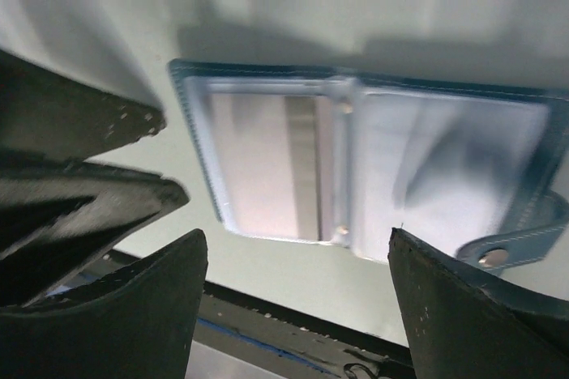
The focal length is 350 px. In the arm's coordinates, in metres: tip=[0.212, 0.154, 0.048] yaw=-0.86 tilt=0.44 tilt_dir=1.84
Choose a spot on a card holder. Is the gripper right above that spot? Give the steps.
Card holder: at (347, 154)
Where the gripper would land: (320, 196)
Gap right in the picture ≈ 0.010 m
Gap up in the picture ≈ 0.024 m
Picture right, in the arm's axes = (cos(yaw), sin(yaw)) = (cos(-0.86), sin(-0.86)) = (0.652, -0.758)
Picture up, in the arm's axes = (-sin(yaw), cos(yaw)) = (0.758, 0.652)
Move = gap right · picture right + gap up · picture up = 0.010 · (0.652, -0.758) + 0.024 · (0.758, 0.652) = (0.025, 0.008) m
New position = tip + move = (0.212, 0.154) + (0.025, 0.008) = (0.237, 0.162) m
Length of the move = √(0.025² + 0.008²) = 0.026 m
Lined up (within 0.02 m)? 0.026 ≥ 0.02, so no
